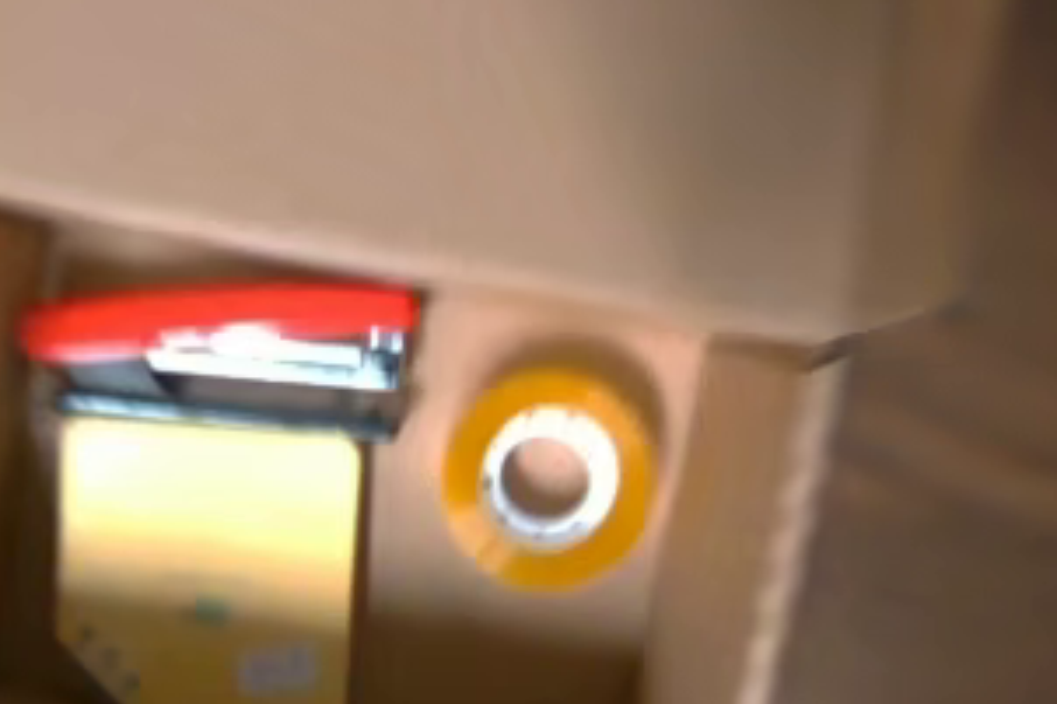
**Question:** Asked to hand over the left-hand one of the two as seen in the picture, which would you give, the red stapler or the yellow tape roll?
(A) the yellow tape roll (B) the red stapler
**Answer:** (B)

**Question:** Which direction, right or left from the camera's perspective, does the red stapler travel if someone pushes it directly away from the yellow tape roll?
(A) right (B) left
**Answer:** (B)

